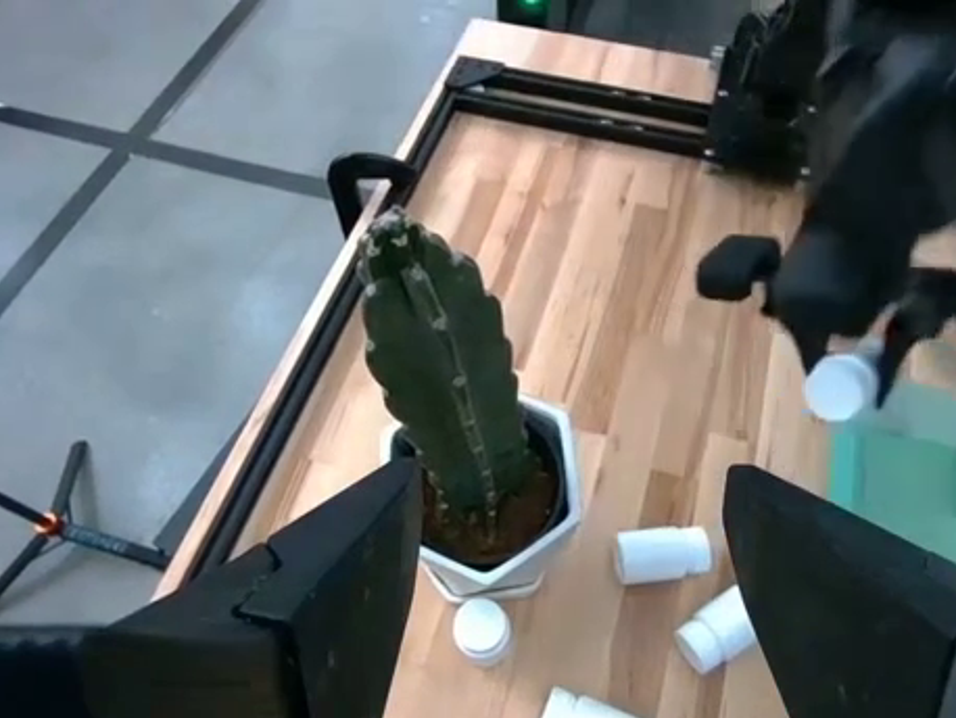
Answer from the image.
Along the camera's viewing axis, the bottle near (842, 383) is 41.5 centimeters out.
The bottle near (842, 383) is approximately 4.4 centimeters in width.
